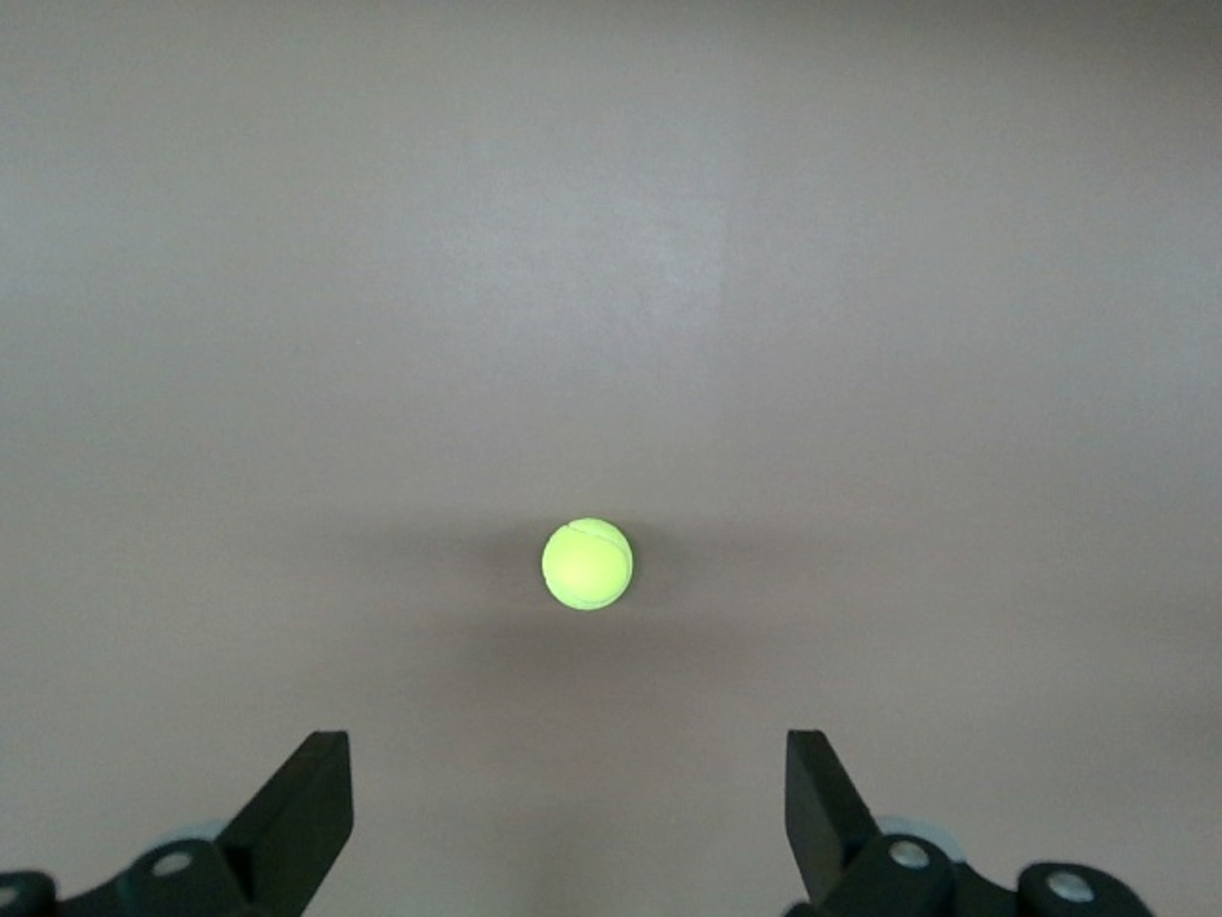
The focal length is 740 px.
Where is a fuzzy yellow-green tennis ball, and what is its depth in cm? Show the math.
Position in the image: (587, 554)
Opposite edges: (587, 518), (587, 610)
Size in pixels = 610 − 518 = 92 px
Actual size ≈ 6.3 cm
Distance from the camera = focal length × actual size / size in pixels = 740 × 6.3 / 92 = 50.7 cm
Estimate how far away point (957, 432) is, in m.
0.555
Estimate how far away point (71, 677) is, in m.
0.578
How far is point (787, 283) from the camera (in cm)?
53.7
